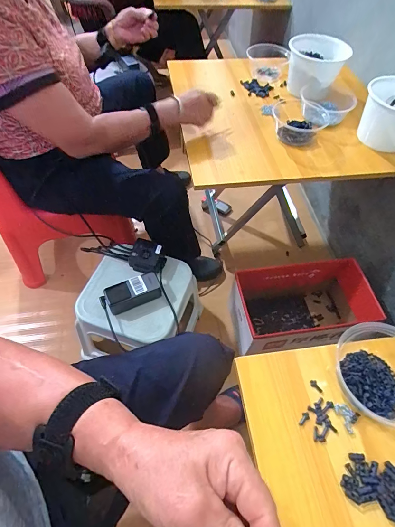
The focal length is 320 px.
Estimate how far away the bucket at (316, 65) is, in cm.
89.6
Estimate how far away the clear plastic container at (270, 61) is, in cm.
97.9
